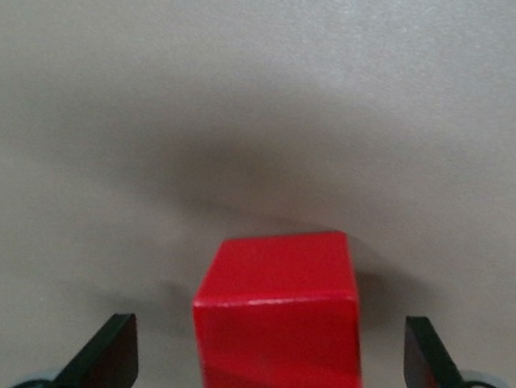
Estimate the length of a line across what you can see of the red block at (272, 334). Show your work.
Actual span ≈ 4.6 cm
Edges: (198, 340), (357, 329)
Span in the image = √((357 - 198)² + (340 - 329)²) = 159 px
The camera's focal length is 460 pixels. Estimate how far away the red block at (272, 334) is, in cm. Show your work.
Distance from the camera = focal length · actual span / span in the image = 460 · 4.6 / 159 = 13.3 cm
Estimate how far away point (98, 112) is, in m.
0.169
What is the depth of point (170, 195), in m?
0.175
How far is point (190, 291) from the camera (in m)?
0.184
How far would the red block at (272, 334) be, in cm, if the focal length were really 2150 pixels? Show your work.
Distance from the camera = focal length · actual span / span in the image = 2150 · 4.6 / 159 = 62.2 cm
